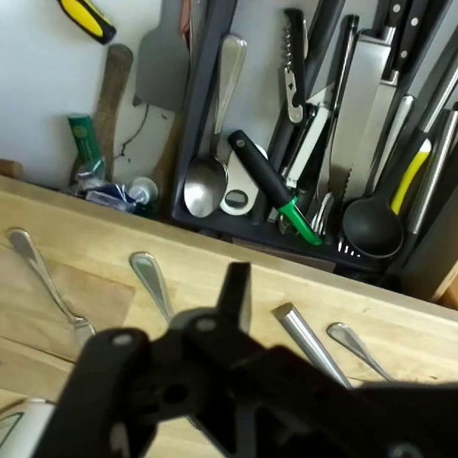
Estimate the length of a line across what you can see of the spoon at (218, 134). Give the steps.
Physical span ≈ 22.1 cm
Edges: (196, 217), (244, 40)
Span in pixels = √((244 - 196)² + (217 - 40)²) = 183 px
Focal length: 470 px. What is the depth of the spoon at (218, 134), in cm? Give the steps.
Depth = focal length × physical span / span in pixels = 470 × 22.1 / 183 = 56.8 cm
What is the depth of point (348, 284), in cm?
48.3
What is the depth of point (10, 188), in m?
0.406
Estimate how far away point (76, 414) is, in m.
0.085
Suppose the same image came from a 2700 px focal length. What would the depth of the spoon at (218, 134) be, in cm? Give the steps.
Depth = focal length × physical span / span in pixels = 2700 × 22.1 / 183 = 326.1 cm
